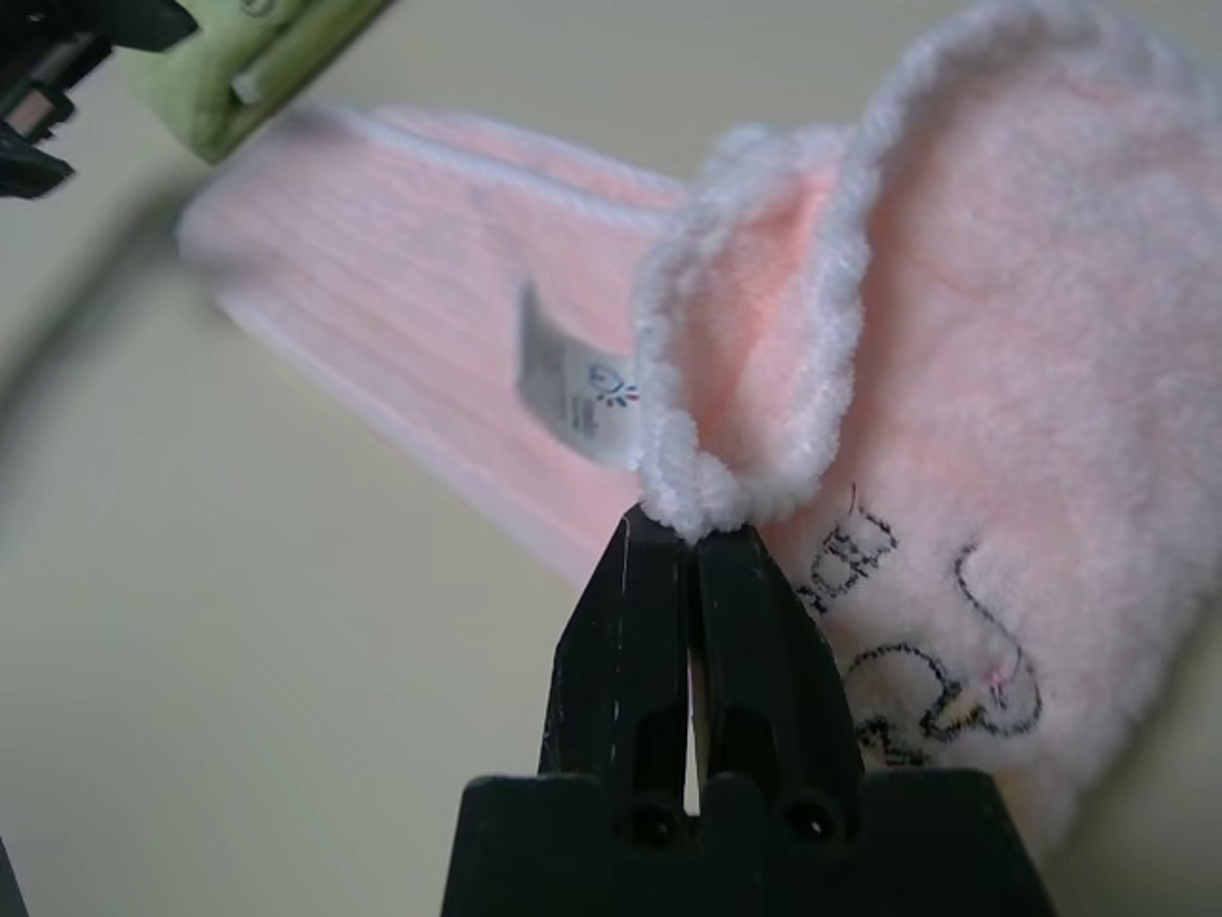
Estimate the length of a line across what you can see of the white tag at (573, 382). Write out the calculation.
Actual size ≈ 2.8 cm
Edge pixels: (543, 421), (599, 351)
Apparent size = √((599 − 543)² + (421 − 351)²) = 90 px
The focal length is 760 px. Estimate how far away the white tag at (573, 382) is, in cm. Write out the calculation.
Depth = focal length × actual size ÷ apparent size = 760 × 2.8 ÷ 90 = 23.6 cm
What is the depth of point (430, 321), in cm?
26.5
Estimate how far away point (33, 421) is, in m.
0.346
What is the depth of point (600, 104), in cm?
30.9
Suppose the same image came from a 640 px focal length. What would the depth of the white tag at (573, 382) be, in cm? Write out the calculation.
Depth = focal length × actual size ÷ apparent size = 640 × 2.8 ÷ 90 = 19.9 cm
